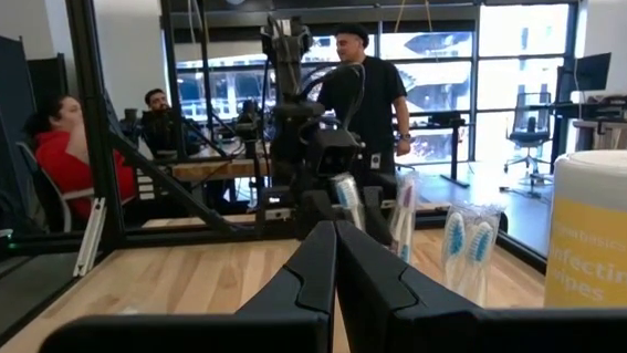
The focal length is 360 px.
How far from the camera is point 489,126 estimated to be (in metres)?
4.71

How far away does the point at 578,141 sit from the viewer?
3.44 m

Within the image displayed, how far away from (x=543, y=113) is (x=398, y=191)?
477.9 centimetres

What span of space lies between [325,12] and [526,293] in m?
4.33

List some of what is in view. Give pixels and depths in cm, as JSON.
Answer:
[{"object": "table", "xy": [252, 272], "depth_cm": 58.0}]

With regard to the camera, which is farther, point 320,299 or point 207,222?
point 207,222

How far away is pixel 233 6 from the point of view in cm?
416.6

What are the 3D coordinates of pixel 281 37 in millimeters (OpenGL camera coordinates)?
(-53, 230, -593)

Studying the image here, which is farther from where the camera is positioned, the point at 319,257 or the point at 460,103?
the point at 460,103

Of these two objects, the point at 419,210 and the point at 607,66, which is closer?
the point at 419,210

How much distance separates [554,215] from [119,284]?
578 mm

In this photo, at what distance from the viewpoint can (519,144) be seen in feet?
14.51

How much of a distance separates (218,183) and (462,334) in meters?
1.82

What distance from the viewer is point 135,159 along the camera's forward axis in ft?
2.19

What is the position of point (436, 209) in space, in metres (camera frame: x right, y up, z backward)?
(0.271, -0.073, -0.803)

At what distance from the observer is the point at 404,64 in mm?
4577

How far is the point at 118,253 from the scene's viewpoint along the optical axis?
26.43 inches

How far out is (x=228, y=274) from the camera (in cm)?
57.5
